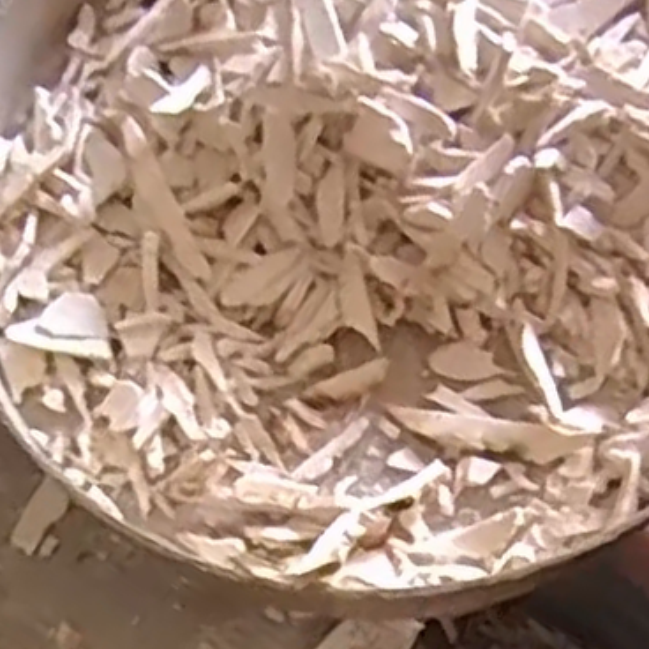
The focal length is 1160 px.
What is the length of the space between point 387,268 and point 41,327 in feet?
0.413

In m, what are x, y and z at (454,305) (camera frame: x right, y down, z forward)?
(0.046, -0.006, 0.410)

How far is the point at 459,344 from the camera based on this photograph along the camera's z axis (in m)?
0.407

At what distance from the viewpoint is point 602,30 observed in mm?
434

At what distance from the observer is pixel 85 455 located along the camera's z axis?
40.7 centimetres

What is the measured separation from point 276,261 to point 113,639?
5.68 inches

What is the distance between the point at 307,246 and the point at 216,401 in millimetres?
65

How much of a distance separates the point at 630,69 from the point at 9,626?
29.5cm

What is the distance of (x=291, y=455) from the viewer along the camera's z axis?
40.2cm

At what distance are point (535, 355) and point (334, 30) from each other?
0.454 ft

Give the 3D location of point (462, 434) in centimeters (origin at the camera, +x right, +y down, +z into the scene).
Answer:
(4.7, 3.8, 39.3)

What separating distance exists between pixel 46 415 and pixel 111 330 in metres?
0.038

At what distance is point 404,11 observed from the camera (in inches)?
17.11

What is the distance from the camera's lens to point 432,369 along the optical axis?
409 millimetres

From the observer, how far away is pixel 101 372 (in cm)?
41.8

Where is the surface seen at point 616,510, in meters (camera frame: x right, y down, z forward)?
(0.095, 0.061, 0.372)

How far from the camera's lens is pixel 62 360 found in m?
0.421

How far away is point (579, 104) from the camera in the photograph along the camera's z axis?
40.4 cm
